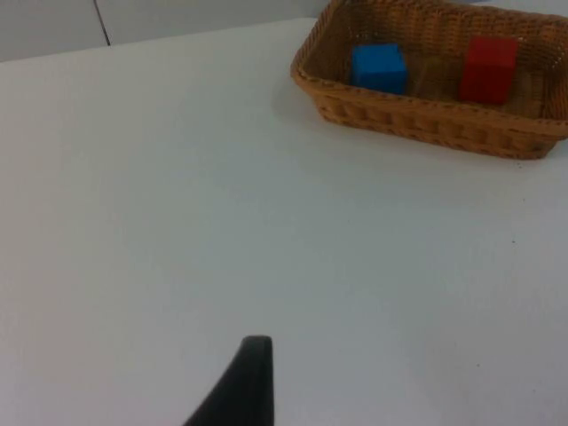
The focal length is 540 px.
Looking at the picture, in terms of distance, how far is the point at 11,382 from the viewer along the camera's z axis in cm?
42.1

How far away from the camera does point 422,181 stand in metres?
0.54

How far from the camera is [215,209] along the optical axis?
0.53 m

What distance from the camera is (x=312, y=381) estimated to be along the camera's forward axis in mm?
412

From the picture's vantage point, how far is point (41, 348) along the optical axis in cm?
43.9

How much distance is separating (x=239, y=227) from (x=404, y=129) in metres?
0.20

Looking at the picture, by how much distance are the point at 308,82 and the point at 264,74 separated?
137mm

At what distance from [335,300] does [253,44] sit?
0.40m

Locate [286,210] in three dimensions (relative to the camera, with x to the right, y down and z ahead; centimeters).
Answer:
(-0.2, -1.2, 52.4)

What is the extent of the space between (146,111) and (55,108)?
0.355 ft

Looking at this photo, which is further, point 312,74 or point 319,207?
point 312,74

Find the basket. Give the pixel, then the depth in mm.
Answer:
(426,124), 548 mm

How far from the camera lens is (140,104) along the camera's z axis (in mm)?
639

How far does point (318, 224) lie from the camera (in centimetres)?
51.2

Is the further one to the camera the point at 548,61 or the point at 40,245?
the point at 548,61

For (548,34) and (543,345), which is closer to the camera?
(543,345)

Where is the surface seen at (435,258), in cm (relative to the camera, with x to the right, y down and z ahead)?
(13.0, 3.1, 48.1)

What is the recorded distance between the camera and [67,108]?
2.093ft
